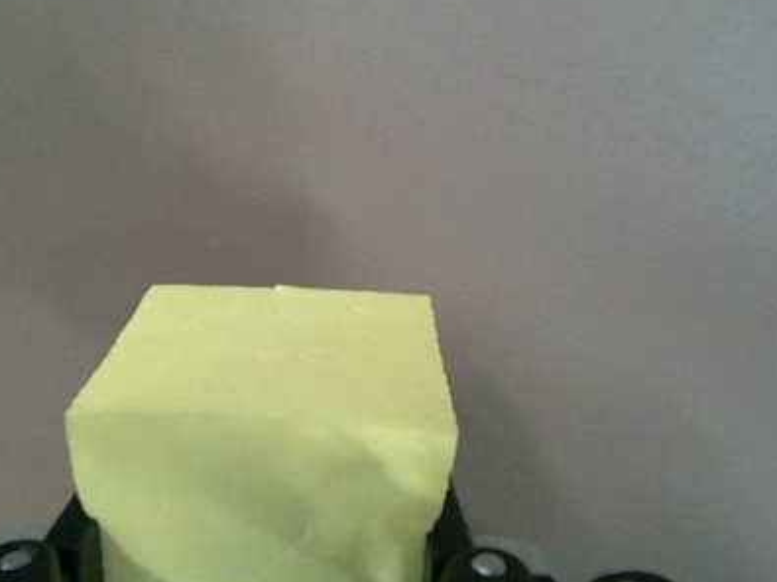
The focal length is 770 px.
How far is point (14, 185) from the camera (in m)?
0.270
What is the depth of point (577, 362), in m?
0.247
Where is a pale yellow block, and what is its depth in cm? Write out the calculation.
Position in the image: (260, 435)
Edge pixels: (77, 488), (445, 488)
Apparent size = 445 − 77 = 368 px
Actual size ≈ 5.9 cm
Distance from the camera = focal length × actual size / apparent size = 770 × 5.9 / 368 = 12.3 cm
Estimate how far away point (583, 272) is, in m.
0.241
